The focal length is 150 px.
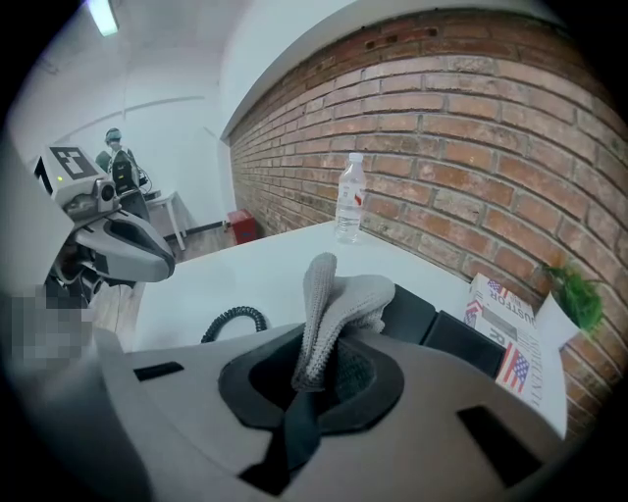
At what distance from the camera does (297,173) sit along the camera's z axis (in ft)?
2.25

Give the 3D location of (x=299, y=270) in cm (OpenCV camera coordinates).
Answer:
(-3.2, 4.2, 30.1)

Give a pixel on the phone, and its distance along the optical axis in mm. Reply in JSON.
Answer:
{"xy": [429, 318], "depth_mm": 94}

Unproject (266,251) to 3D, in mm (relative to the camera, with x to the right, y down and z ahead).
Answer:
(-121, 4, 354)

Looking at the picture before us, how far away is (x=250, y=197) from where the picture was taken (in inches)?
56.64

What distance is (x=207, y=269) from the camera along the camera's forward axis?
27.9 centimetres

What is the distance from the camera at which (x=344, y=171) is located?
331 millimetres

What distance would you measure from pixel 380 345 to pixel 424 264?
36.0cm

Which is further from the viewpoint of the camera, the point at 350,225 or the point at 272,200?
the point at 272,200

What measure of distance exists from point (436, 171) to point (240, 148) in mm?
1813

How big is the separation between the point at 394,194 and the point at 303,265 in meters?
0.31

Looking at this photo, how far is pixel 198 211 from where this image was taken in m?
2.06

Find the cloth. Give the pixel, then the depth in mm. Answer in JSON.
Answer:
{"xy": [330, 304], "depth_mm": 97}

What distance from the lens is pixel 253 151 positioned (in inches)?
42.39

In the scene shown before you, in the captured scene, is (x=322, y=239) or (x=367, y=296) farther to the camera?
(x=322, y=239)

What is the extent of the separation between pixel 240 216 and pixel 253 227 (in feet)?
0.58

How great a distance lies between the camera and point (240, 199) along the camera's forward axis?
184.0 cm

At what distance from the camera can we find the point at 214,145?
1.74m

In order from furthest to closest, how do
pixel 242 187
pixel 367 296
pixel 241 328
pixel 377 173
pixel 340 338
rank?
pixel 242 187
pixel 377 173
pixel 241 328
pixel 367 296
pixel 340 338
